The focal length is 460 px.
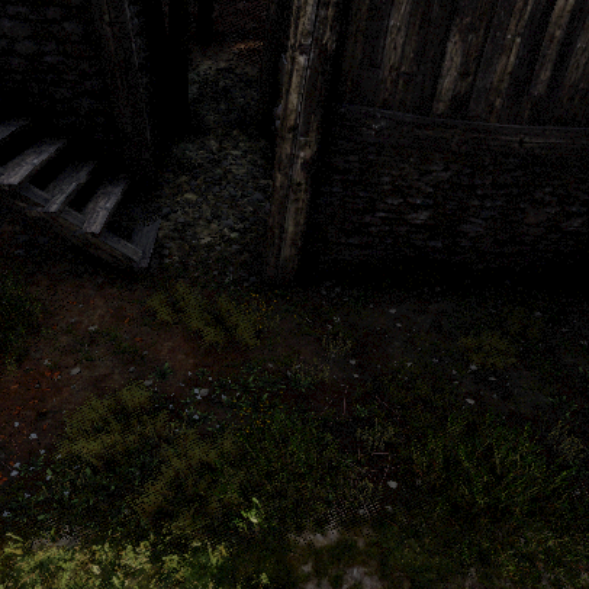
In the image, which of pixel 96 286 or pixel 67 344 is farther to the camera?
pixel 96 286

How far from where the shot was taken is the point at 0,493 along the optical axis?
168 inches

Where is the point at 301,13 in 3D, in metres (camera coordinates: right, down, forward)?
(0.09, -3.10, 5.40)

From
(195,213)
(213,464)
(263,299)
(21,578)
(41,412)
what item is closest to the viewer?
(21,578)

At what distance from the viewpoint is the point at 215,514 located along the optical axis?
405 cm

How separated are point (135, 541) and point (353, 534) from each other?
1895 mm

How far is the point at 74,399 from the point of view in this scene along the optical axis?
5297 millimetres

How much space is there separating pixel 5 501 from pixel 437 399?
4.53 metres

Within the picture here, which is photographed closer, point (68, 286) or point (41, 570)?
point (41, 570)

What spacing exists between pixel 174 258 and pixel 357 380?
137 inches

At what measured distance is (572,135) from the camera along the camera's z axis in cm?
631

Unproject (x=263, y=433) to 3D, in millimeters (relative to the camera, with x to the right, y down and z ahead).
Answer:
(-316, 1474, 4821)

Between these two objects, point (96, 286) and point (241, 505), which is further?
point (96, 286)

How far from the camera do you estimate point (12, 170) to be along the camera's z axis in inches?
264

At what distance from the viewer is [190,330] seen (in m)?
6.33

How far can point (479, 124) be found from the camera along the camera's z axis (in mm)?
6165

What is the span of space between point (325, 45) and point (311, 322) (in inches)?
135

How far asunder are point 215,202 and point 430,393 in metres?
5.26

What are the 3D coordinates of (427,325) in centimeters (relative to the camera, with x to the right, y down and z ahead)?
(195, 48, 663)

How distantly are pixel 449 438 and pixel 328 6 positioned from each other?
4883mm

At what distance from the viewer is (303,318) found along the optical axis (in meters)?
6.57

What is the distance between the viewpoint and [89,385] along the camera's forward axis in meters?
5.49

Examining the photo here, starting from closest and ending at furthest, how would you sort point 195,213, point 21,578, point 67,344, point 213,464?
point 21,578 → point 213,464 → point 67,344 → point 195,213
